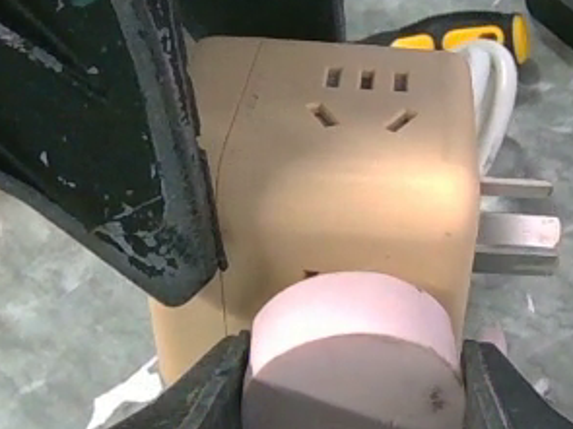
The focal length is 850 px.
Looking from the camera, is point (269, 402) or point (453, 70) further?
point (453, 70)

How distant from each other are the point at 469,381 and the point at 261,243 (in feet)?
0.13

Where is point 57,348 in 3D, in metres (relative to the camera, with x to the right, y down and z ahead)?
(-0.088, 0.053, 0.340)

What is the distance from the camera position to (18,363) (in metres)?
0.34

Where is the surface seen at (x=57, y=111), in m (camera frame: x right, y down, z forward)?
(-0.032, -0.015, 0.128)

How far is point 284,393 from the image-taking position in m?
0.13

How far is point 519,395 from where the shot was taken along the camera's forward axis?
0.360 feet

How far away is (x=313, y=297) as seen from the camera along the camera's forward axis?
12.9 centimetres

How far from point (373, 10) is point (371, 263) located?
0.24m

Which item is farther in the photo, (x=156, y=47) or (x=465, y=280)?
(x=465, y=280)

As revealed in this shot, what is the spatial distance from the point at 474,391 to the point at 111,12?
71mm

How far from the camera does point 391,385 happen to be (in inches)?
4.90

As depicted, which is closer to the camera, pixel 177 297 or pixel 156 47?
pixel 156 47

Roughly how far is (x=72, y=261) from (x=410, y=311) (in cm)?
25.2

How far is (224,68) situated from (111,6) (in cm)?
4.5

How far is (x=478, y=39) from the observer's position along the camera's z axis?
1.000 ft

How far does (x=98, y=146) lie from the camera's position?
129mm

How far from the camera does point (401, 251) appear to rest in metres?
0.14

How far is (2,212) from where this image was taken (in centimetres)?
38.1

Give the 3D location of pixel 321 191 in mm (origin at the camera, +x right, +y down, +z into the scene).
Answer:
(6, -4, 135)

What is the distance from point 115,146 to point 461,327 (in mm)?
64
